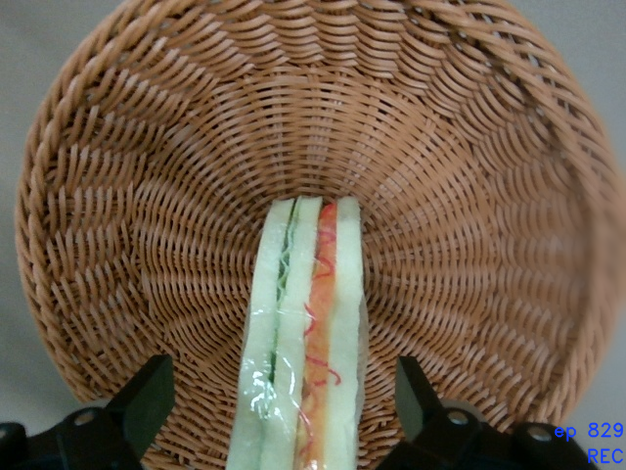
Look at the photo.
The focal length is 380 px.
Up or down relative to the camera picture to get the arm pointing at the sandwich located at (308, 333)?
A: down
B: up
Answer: B
